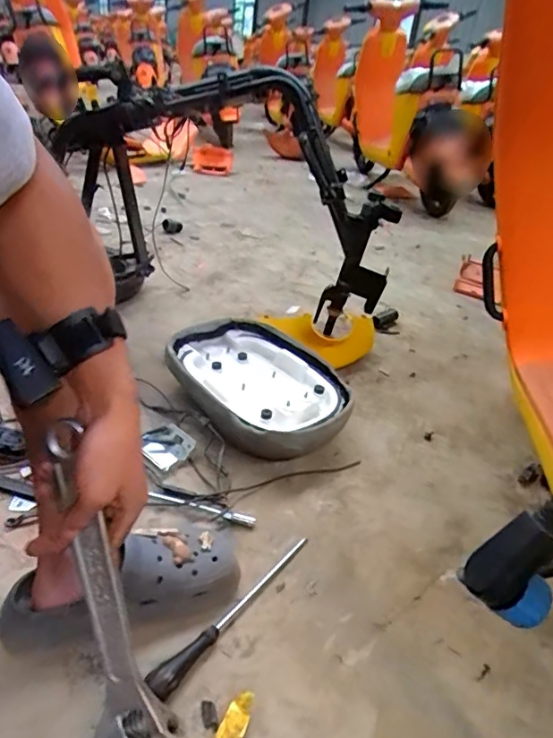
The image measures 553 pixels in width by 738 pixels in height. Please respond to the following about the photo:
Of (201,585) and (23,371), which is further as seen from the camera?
(201,585)

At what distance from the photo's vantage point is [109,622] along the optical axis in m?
0.431

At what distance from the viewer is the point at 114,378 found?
0.409 m

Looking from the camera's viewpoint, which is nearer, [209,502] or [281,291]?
[209,502]

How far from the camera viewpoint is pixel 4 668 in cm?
55.1

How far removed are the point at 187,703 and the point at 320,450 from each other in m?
0.457

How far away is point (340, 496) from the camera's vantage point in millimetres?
825

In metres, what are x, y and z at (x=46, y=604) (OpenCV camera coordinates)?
(-0.258, 0.264, 0.568)

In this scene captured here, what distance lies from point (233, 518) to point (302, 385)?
1.028ft

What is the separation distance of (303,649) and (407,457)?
0.426m

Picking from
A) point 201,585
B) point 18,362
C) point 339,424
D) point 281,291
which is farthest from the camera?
point 281,291

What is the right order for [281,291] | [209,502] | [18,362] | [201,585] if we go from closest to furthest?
[18,362], [201,585], [209,502], [281,291]

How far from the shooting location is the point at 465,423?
1046mm

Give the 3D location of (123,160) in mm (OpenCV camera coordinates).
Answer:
(-347, -470, 1140)

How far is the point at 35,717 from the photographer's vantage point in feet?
1.697

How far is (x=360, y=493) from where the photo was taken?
2.739ft

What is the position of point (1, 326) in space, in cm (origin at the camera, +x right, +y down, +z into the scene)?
(-21.3, -3.3, 39.1)

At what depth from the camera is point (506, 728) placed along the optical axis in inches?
22.13

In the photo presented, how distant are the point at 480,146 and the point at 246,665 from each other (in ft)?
6.651

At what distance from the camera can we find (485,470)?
35.57 inches

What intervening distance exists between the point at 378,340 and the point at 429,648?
782 millimetres

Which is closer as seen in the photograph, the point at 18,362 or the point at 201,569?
the point at 18,362

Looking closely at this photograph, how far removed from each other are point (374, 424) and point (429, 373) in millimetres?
279
